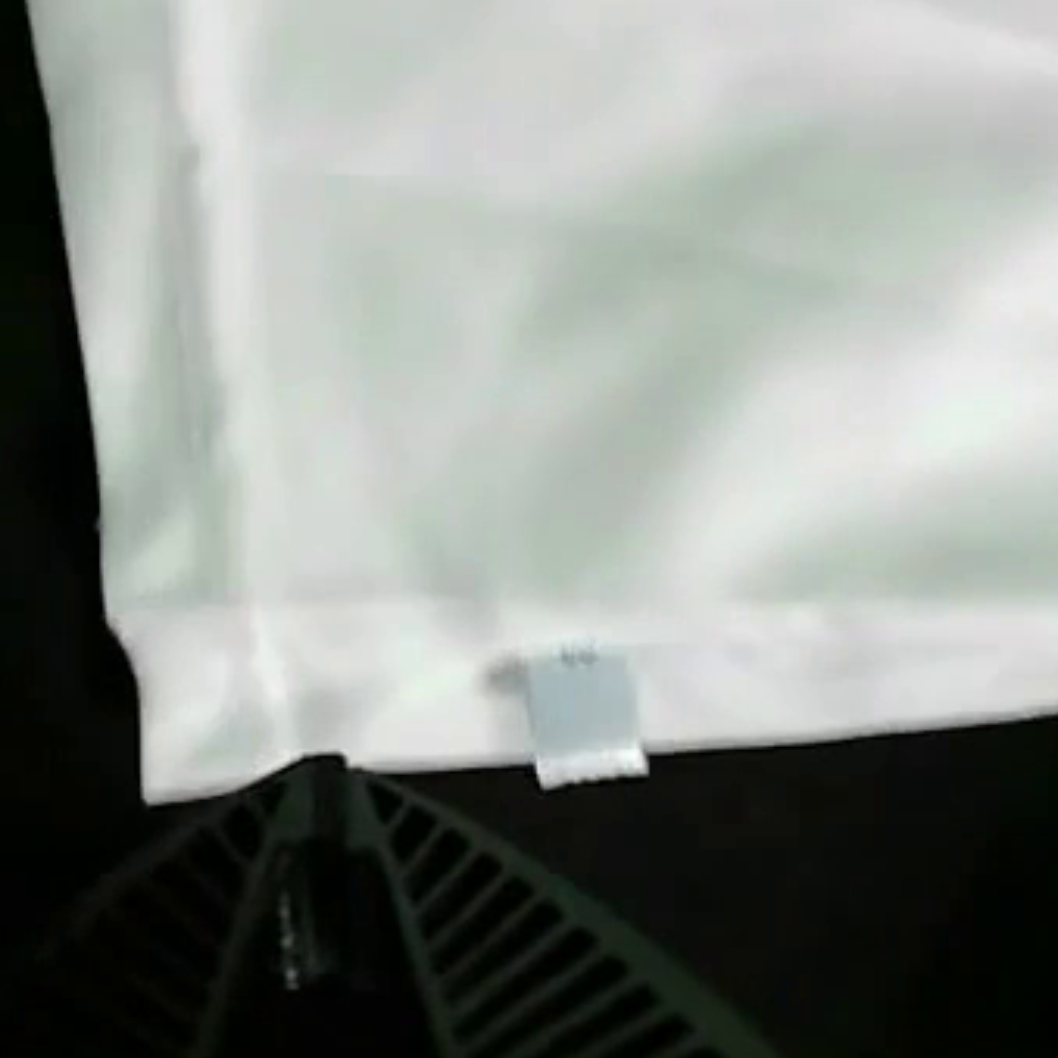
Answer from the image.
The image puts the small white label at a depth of 18.1 centimeters.
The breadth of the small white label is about 1.3 centimeters.
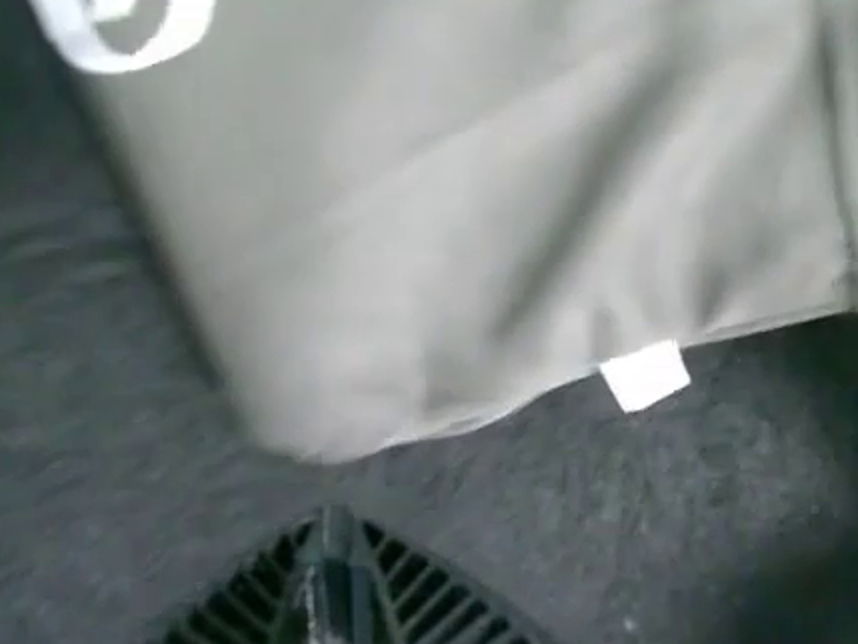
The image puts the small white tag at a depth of 22.2 centimeters.
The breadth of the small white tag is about 1.9 centimeters.
